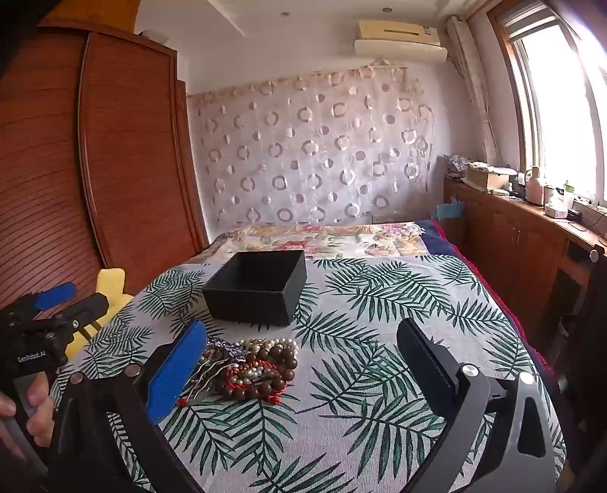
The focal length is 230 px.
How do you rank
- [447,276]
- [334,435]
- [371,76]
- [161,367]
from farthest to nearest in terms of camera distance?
[371,76], [447,276], [334,435], [161,367]

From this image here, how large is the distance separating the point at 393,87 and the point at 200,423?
2418 mm

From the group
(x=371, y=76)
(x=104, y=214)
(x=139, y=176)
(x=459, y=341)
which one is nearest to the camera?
(x=459, y=341)

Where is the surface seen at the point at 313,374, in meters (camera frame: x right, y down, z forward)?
(0.012, 0.128, 0.230)

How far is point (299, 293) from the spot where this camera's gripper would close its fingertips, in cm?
23.0

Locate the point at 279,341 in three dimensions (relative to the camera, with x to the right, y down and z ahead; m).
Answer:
(-0.028, 0.106, 0.275)

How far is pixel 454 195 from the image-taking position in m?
1.711

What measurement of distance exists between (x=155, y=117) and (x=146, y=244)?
2.382 ft

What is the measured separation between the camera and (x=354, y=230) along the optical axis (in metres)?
1.455

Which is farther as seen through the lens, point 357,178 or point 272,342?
point 357,178

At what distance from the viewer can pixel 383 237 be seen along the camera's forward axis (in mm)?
1313

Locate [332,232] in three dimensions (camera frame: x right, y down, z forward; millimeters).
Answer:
(193, -147, 1468)

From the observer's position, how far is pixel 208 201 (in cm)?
232.3

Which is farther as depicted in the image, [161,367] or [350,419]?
[350,419]

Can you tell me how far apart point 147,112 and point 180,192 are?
560 millimetres

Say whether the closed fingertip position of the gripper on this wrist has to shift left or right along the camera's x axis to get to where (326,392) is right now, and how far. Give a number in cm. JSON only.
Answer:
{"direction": "right", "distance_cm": 2.3}

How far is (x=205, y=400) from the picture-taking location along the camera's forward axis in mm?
202

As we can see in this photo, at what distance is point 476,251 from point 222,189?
240.4 cm

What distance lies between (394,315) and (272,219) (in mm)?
2124

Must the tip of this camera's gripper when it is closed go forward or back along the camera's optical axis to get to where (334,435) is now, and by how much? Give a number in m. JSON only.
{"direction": "forward", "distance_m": 0.031}

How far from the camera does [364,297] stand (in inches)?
13.55

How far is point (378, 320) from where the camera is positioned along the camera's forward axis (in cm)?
29.2

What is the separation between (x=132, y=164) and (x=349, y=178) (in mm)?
1766

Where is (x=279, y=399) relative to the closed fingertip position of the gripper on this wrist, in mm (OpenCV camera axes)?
(-24, 106, 71)

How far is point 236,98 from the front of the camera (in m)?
1.846

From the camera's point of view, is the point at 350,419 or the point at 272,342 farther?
the point at 272,342

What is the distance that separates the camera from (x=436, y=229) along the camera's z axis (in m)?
1.298
